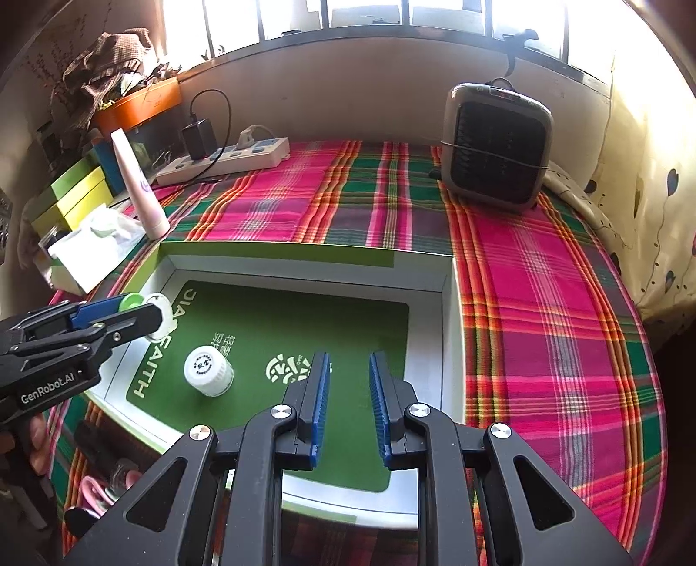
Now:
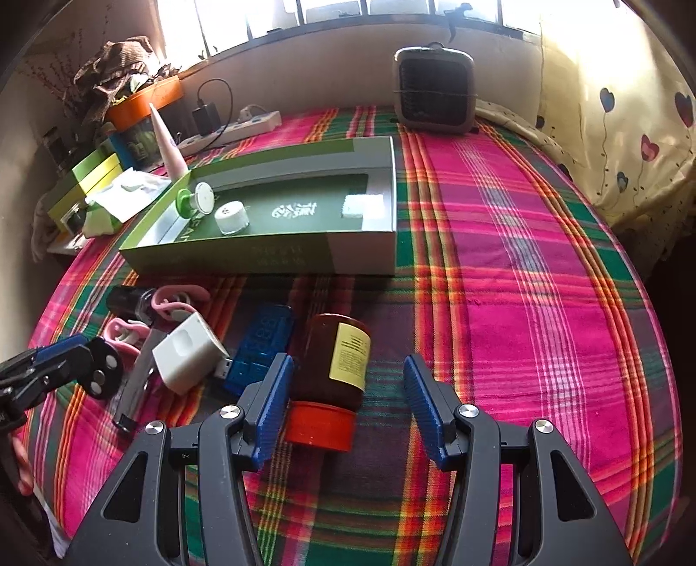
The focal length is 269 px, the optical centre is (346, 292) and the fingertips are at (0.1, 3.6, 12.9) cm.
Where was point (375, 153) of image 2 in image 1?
[422, 272]
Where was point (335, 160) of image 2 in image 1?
[363, 273]
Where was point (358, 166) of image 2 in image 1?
[394, 285]
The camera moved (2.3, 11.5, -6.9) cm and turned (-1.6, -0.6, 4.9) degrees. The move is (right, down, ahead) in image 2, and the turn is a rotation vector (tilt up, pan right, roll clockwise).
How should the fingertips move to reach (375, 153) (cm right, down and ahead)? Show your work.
Same point in image 1: (422, 272)
Lens distortion: too large to triangulate
Depth by eye ≈ 23.8 cm
Right of the camera ≈ 2.9 cm
Down from the camera ≈ -13.6 cm
From the fingertips = (right, down, depth) - fingertips = (2.9, -13.6, 23.8) - (0.1, 3.6, 12.9) = (2.8, -17.2, 10.9) cm
Between the fingers? no
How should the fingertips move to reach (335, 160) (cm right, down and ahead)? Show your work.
Same point in image 1: (363, 273)
Lens distortion: too large to triangulate
Depth by eye ≈ 24.8 cm
Right of the camera ≈ -1.1 cm
Down from the camera ≈ -13.4 cm
From the fingertips = (right, down, depth) - fingertips = (-1.1, -13.4, 24.8) - (0.1, 3.6, 12.9) = (-1.2, -17.0, 11.9) cm
Between the fingers? no
